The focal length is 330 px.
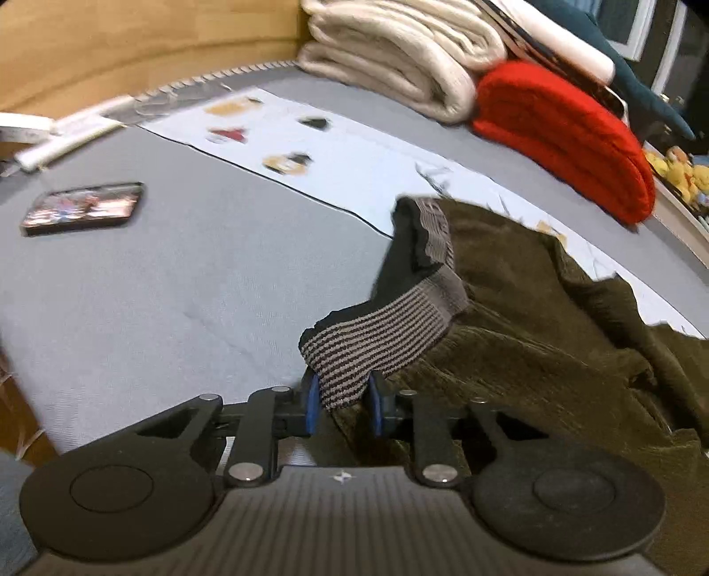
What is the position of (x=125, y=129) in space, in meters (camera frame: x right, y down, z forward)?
(-0.373, -0.284, 0.415)

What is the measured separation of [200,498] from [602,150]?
36.37 inches

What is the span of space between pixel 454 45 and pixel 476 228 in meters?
0.644

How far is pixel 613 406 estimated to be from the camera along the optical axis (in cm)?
22.2

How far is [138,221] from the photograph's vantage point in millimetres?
289

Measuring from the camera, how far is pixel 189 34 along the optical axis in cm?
51.8

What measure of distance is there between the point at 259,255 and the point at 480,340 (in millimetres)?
202

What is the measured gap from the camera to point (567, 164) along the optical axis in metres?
0.666

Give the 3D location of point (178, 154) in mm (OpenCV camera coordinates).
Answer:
(-232, -197, 387)

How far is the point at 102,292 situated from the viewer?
22.5 centimetres

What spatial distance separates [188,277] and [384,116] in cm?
59.0

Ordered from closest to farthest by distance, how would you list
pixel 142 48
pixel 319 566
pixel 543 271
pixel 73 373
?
1. pixel 319 566
2. pixel 73 373
3. pixel 543 271
4. pixel 142 48

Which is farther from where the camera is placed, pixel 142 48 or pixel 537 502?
pixel 142 48

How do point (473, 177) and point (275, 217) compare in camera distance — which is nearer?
point (275, 217)

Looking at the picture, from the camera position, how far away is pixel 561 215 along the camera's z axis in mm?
531

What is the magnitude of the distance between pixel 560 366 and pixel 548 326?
0.197ft

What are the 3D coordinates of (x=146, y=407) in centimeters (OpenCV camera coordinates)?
(-12.8, 7.2, 17.7)

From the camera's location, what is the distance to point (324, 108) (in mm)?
607

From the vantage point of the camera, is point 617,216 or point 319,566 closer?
point 319,566

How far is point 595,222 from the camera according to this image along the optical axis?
0.580 m

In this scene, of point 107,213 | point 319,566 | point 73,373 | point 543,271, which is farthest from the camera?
point 543,271

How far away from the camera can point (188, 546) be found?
0.120 ft

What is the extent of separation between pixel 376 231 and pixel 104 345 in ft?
0.929
